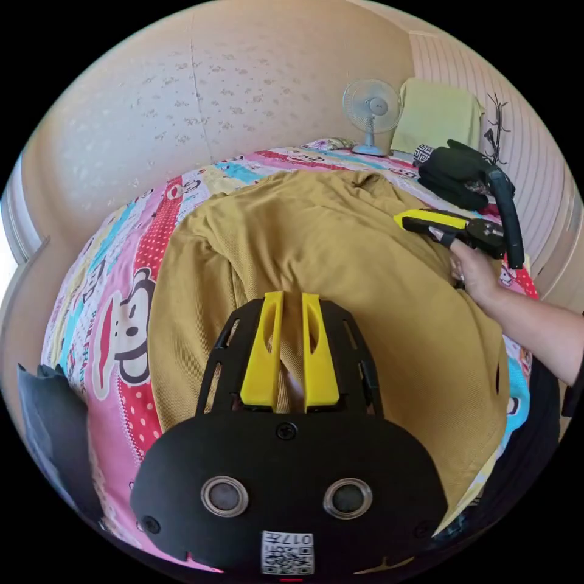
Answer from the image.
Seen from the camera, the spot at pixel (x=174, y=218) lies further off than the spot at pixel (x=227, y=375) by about 34.2 centimetres.
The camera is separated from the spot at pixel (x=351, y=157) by 87.9 centimetres.
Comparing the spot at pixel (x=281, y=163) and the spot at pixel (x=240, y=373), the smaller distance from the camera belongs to the spot at pixel (x=240, y=373).
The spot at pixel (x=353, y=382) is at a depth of 6.7 centimetres.
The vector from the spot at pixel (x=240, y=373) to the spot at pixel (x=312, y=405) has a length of 3.4 centimetres.
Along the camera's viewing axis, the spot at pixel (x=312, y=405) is 6.1 centimetres out.
